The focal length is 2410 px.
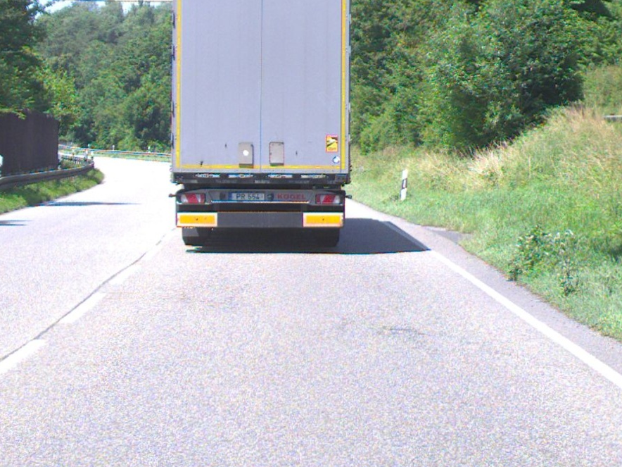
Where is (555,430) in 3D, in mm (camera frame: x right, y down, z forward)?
(1338, 1068, 13211)

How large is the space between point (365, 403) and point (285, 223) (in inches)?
752

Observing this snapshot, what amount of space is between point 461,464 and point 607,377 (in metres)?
4.78

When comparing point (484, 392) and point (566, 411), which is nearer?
point (566, 411)

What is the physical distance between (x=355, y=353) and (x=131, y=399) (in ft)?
11.9

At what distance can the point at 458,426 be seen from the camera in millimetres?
13241

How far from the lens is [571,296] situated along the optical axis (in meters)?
24.1

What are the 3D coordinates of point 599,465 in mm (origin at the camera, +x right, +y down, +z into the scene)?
(1397, 1113, 11717)

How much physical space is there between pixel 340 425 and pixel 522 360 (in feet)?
14.2

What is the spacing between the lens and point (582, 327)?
21.0m

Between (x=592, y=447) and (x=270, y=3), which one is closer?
(x=592, y=447)

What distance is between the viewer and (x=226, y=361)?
57.1ft

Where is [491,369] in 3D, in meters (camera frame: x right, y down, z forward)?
(1.26, 0.94, 16.82)

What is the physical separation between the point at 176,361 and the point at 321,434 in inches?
179

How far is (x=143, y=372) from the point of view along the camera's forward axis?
16.6m

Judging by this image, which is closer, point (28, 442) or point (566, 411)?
point (28, 442)

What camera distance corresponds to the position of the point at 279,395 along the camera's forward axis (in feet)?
49.1

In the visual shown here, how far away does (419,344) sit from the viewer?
19.0 metres

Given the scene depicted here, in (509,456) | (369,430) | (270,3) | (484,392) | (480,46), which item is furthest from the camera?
(480,46)

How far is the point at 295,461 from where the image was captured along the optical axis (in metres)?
11.8

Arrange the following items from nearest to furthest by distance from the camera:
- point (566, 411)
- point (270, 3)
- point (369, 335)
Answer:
point (566, 411) < point (369, 335) < point (270, 3)

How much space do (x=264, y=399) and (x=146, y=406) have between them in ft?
2.55

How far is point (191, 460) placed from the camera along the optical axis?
11819mm
